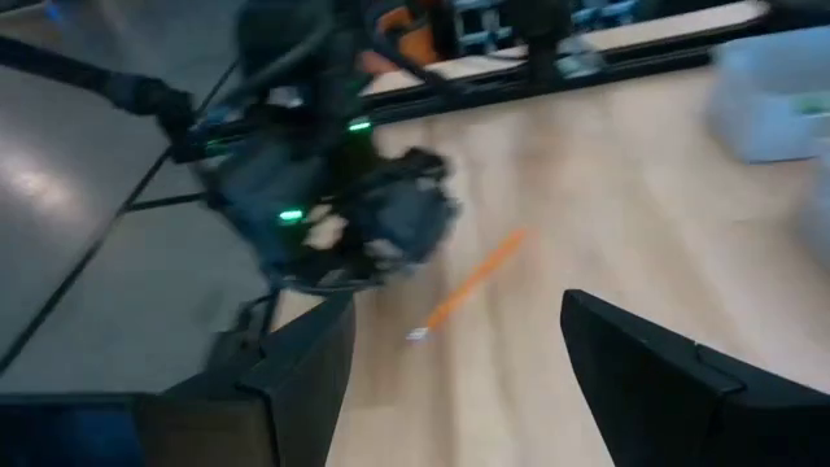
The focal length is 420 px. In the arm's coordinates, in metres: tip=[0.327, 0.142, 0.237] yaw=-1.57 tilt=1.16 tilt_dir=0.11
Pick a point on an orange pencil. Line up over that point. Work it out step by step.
Orange pencil: pixel (506, 251)
Going straight down, the gripper lands: below the picture
Gap right in the picture ≈ 0.026 m
Gap up in the picture ≈ 0.239 m
Picture right, in the arm's axes = (cos(yaw), sin(yaw)) = (cos(-1.57), sin(-1.57)) = (0.001, -1.000)
Picture up, in the arm's axes = (-sin(yaw), cos(yaw)) = (1.000, 0.001)
Move = gap right · picture right + gap up · picture up = 0.026 · (0.001, -1.000) + 0.239 · (1.000, 0.001) = (0.239, -0.026) m
New position = tip + move = (0.327, 0.142) + (0.239, -0.026) = (0.566, 0.116) m
Distance to move = √(0.239² + (-0.026)²) = 0.240 m
Lined up already (within 0.02 m)? 0.240 ≥ 0.02, so no
